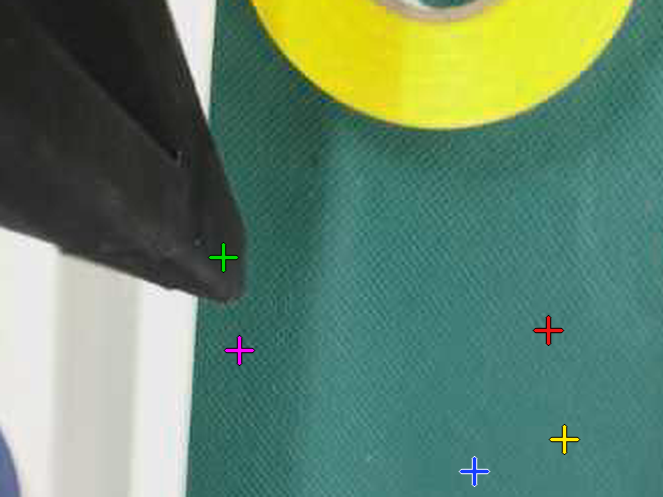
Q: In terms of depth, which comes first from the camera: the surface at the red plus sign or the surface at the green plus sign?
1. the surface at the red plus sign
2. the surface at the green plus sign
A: 2
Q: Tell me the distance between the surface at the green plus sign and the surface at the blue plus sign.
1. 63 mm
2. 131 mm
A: 2
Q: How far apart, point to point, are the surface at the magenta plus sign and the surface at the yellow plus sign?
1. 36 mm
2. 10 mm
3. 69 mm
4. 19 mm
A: 3
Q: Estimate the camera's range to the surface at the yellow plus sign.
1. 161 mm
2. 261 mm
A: 2
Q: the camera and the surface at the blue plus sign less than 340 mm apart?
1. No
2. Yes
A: 2
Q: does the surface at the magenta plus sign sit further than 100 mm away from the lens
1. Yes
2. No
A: 1
